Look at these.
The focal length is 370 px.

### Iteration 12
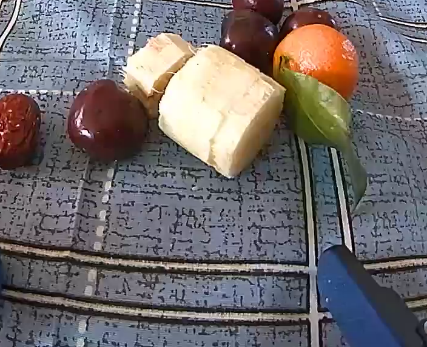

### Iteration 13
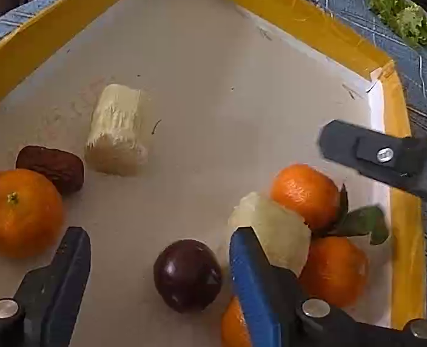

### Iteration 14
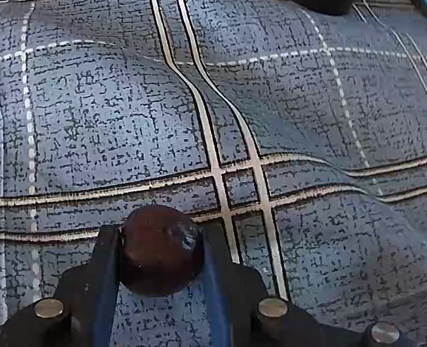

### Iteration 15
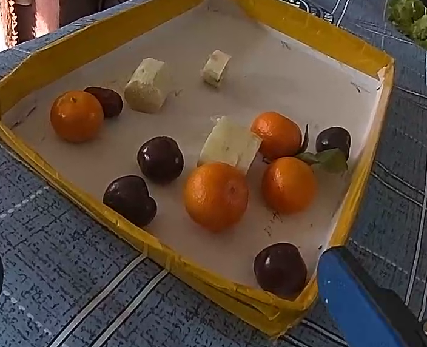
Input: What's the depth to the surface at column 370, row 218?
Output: About 25.2 cm.
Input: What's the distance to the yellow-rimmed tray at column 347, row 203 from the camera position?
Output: Estimated at 21.4 cm.
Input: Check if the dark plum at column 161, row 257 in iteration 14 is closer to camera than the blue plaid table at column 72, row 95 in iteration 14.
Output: yes
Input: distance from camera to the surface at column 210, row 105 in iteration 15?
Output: 28.9 cm, roughly.
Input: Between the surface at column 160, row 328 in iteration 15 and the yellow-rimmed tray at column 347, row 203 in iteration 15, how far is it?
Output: Estimated: 12.7 cm.
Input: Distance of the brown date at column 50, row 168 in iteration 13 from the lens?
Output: It's about 14.3 cm away.
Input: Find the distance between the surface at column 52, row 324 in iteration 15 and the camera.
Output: It's 15.0 cm away.
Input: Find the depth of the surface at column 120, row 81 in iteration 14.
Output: 14.4 cm or so.
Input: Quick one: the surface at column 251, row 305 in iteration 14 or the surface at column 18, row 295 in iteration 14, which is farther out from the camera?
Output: My answer is the surface at column 18, row 295 in iteration 14.
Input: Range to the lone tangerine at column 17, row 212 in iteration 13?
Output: The lone tangerine at column 17, row 212 in iteration 13 sits about 11.8 cm away.
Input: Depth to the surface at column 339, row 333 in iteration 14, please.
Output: 8.0 cm, roughly.
